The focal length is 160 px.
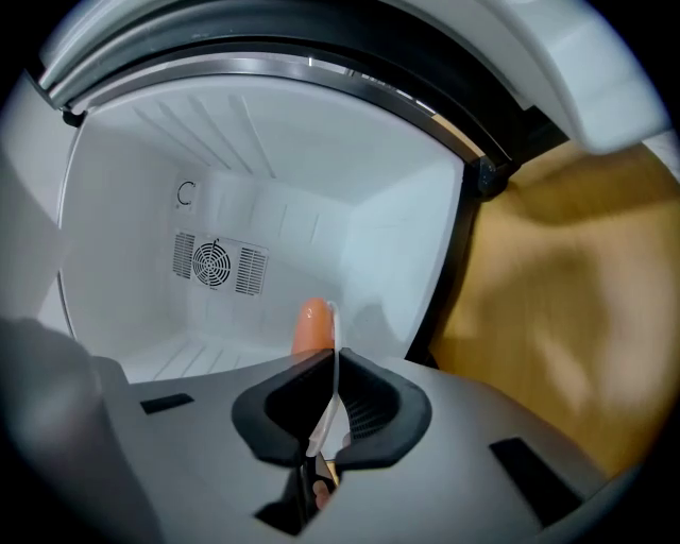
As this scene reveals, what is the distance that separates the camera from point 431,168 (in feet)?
0.360

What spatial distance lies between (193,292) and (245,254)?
0.145 meters

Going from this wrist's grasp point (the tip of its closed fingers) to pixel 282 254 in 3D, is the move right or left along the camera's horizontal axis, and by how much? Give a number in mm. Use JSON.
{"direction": "left", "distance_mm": 98}

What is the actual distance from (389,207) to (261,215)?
8.50 inches

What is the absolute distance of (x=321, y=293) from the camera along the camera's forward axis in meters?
0.311

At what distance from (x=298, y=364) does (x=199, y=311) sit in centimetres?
33.1

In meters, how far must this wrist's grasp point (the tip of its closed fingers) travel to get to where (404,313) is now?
0.064

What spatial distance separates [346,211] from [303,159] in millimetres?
144

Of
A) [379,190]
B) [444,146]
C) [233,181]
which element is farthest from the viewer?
[233,181]

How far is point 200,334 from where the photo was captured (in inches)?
10.65

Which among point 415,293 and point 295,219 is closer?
point 415,293

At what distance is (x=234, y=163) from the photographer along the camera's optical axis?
192 mm

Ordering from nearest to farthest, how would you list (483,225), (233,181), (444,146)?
(444,146)
(483,225)
(233,181)

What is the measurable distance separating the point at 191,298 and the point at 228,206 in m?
0.202

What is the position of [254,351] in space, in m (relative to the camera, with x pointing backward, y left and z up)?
(-0.298, 0.181, -0.175)

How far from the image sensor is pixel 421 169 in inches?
4.70

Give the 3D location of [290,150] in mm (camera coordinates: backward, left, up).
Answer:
(-143, 51, 127)

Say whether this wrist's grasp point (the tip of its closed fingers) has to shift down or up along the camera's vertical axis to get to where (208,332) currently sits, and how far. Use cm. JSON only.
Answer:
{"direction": "down", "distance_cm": 8.2}

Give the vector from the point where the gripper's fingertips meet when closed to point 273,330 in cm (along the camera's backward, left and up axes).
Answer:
(-20.1, 12.8, -7.5)

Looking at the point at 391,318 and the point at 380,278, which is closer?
the point at 391,318

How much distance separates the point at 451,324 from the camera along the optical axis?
4.93 inches

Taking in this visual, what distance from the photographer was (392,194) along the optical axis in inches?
6.69

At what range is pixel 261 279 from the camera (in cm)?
28.5

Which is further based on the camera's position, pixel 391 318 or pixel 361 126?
pixel 391 318

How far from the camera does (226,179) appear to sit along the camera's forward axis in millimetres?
231

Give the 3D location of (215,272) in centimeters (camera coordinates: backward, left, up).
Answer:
(-25.8, 23.3, -0.6)

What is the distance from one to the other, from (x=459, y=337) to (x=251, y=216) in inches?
13.23
